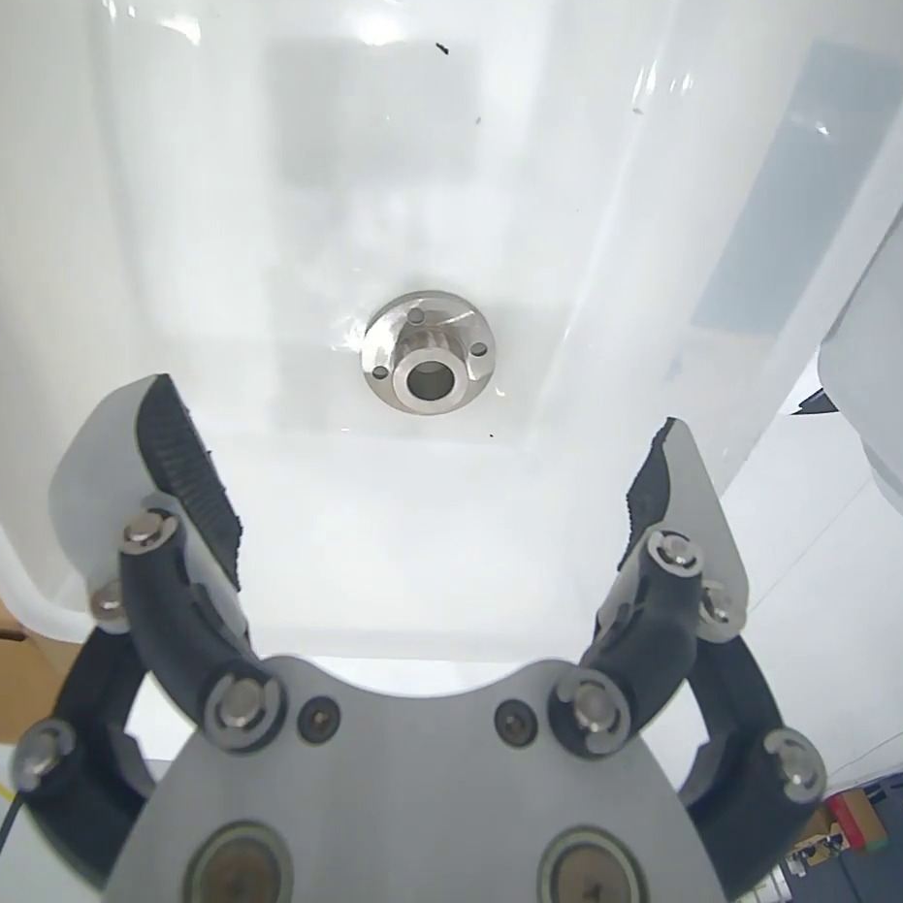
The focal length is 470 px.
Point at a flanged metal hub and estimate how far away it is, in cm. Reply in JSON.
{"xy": [428, 349], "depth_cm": 18.2}
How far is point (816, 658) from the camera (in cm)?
179.4
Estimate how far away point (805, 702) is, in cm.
206.7
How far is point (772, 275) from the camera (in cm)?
19.0
